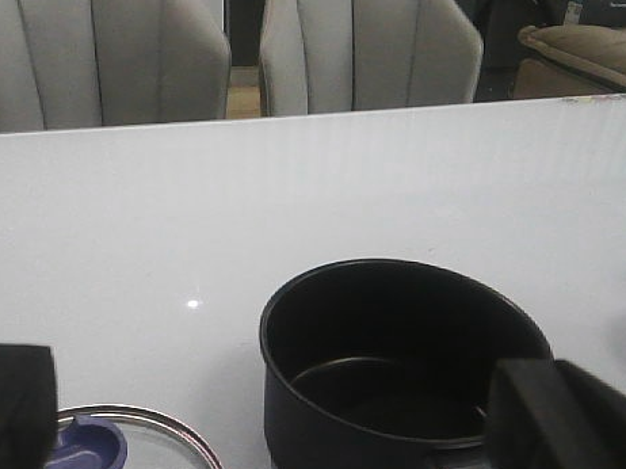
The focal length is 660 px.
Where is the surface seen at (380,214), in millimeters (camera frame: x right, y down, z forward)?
(71, -21, 710)

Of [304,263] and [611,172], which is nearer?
[304,263]

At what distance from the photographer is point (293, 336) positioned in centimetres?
45.1

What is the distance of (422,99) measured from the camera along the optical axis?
140.0cm

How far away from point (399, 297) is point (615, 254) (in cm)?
31.2

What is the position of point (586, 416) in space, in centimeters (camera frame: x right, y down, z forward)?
(3.5, 2.4, 8.9)

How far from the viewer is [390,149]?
86.2 centimetres

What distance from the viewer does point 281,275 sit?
1.956 ft

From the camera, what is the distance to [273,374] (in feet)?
1.193

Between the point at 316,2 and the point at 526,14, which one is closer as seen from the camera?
the point at 316,2

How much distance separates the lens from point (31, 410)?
0.276 ft

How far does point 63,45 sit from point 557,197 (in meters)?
0.904

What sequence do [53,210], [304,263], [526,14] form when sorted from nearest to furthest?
[304,263], [53,210], [526,14]

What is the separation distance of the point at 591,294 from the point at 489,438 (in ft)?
1.778

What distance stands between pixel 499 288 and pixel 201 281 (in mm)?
264

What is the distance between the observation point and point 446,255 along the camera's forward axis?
2.115 ft

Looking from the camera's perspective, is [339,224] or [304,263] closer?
[304,263]

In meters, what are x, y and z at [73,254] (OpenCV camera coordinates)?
(-0.221, 0.018, 0.605)

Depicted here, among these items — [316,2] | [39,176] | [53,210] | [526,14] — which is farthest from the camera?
[526,14]

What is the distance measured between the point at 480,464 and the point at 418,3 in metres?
1.197

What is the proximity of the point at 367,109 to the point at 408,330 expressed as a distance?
99.8cm

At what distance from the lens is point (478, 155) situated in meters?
0.861

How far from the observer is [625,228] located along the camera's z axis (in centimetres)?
71.5
